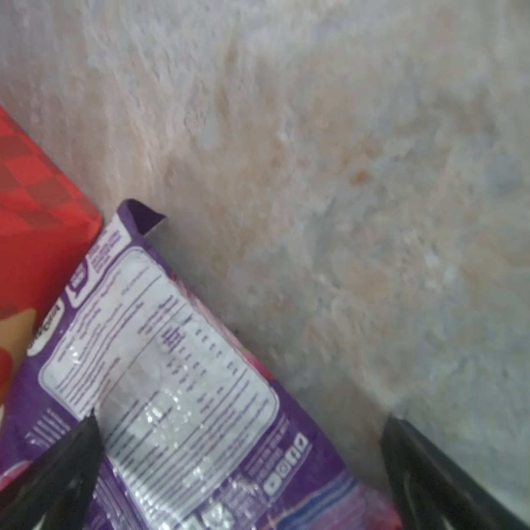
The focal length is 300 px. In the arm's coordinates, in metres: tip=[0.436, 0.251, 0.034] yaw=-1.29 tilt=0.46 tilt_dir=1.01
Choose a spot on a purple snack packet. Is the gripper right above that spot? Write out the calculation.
Purple snack packet: at (221, 457)
Going straight down, the gripper lands at: (240, 435)
Offset right in the image ≈ 0.000 m
Offset up in the image ≈ 0.004 m
Image right, in the arm's axes = (cos(yaw), sin(yaw)) = (cos(-1.29), sin(-1.29)) = (0.277, -0.961)
Image up, in the arm's axes = (-sin(yaw), cos(yaw)) = (0.961, 0.277)
Move = offset right × image right + offset up × image up = 0.000 × (0.277, -0.961) + 0.004 × (0.961, 0.277) = (0.004, 0.001) m
Target = tip + move = (0.436, 0.251) + (0.004, 0.001) = (0.440, 0.252) m
Length of the move = √(0.004² + 0.001²) = 0.004 m
Lined up (within 0.02 m)? 0.004 < 0.02, so yes
